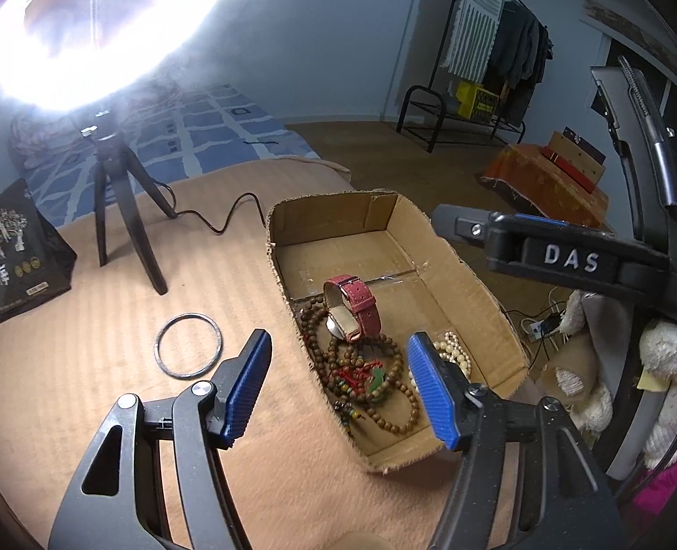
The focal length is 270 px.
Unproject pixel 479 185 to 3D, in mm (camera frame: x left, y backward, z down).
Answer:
(-809, -1344, -508)

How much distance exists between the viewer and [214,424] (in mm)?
64

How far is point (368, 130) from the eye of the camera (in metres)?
1.599

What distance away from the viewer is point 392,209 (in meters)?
0.338

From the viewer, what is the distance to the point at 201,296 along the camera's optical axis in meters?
0.262

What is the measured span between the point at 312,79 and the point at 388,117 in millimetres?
732

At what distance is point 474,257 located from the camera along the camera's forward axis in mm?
903

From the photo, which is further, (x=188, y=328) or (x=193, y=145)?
(x=193, y=145)

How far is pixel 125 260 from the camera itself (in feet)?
0.886

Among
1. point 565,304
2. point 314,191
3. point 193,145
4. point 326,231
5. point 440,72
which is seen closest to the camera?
point 326,231

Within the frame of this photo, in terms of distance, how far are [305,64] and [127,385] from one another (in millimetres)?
1703

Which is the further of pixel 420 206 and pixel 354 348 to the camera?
pixel 420 206

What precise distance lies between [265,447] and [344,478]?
6.7cm

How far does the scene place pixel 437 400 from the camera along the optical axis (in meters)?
0.081

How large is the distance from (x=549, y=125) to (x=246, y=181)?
2867 millimetres

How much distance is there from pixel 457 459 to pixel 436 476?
1.04 inches

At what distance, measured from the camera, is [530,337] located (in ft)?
2.200

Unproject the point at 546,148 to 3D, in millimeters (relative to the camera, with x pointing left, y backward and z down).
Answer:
(-1273, -1150, -759)

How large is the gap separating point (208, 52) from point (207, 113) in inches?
26.07

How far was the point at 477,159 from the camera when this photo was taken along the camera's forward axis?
5.415 ft

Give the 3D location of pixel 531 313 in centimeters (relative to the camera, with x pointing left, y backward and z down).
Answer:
(-66.7, -75.8, 13.8)

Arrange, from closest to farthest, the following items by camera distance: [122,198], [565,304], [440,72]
[122,198] → [565,304] → [440,72]

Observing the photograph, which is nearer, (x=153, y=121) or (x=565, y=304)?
(x=153, y=121)
